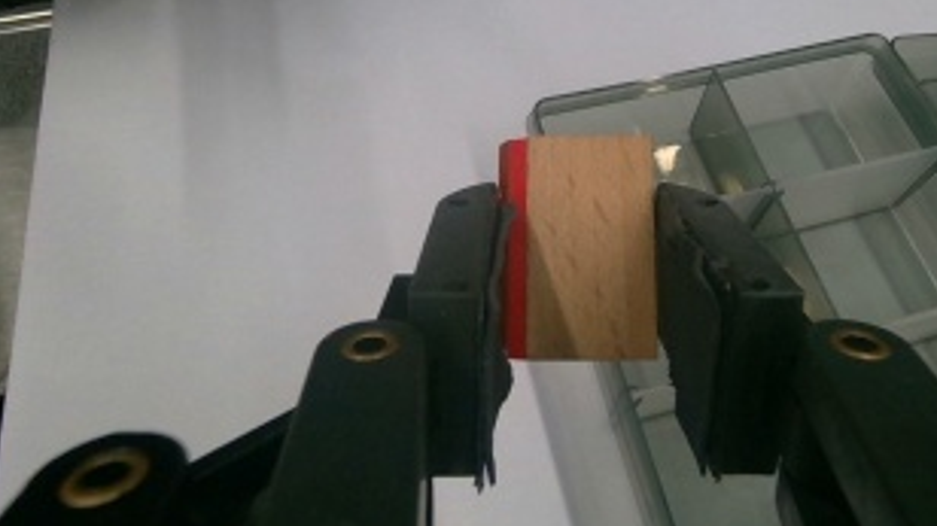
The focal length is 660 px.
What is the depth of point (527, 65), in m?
0.28
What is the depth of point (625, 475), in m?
0.20
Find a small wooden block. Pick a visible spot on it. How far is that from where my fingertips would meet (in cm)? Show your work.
Where the fingertips would meet: pixel (574, 232), depth ≈ 11.2 cm
Small wooden block: pixel (579, 284), depth ≈ 8.9 cm
Forward = object depth - fingertip depth = 8.9 - 11.2 = -2.3 cm
Right of the fingertips ≈ -0.1 cm
Down from the fingertips ≈ 0.6 cm
Total distance = √(forward² + right² + down²) = √((-2.3)² + (-0.1)² + 0.6²) = 2.4 cm
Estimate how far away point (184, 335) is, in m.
0.22
